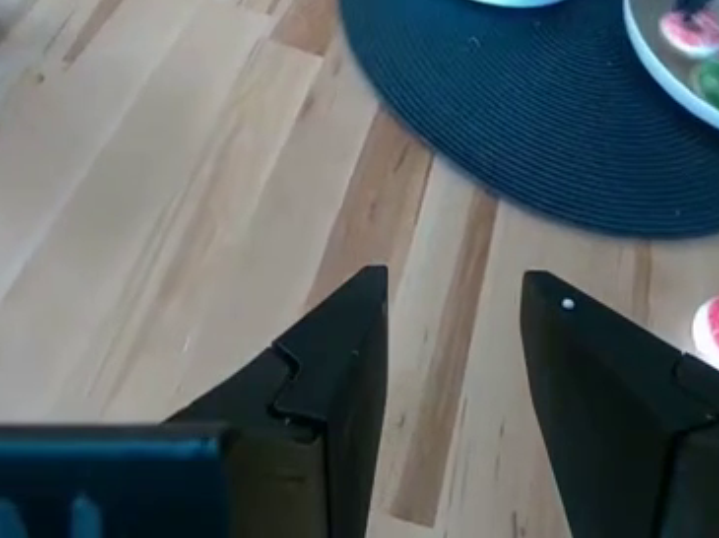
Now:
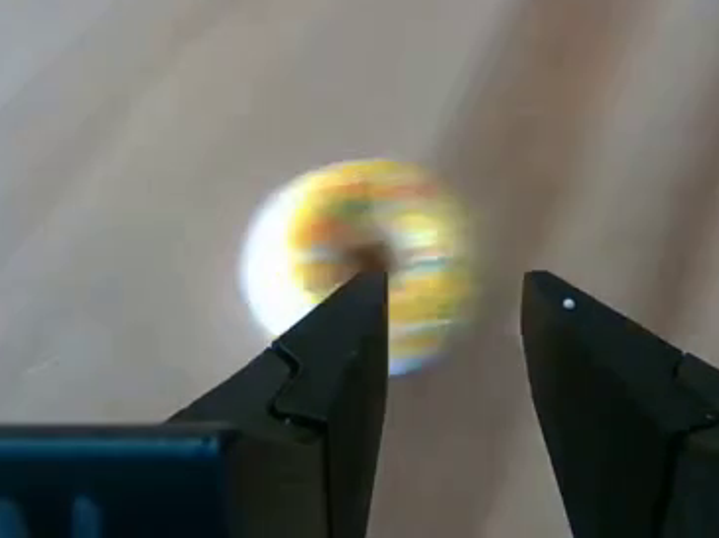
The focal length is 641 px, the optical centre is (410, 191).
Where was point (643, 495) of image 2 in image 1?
on the gripper
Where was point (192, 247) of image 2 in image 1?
hidden
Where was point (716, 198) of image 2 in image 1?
[458, 372]
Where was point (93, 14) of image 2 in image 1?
[72, 373]
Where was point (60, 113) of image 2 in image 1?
hidden
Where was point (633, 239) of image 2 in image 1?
[409, 415]
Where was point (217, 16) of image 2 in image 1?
[143, 351]
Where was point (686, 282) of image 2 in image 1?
[444, 432]
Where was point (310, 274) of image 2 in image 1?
hidden
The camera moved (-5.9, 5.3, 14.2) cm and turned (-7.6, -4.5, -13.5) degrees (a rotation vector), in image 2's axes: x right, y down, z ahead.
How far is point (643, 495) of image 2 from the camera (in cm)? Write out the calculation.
In image 1: it moves with the camera, so can't triangulate
Estimated depth ≈ 6.7 cm
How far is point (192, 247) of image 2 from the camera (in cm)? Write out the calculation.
In image 1: hidden, so can't triangulate
Estimated depth ≈ 14.9 cm
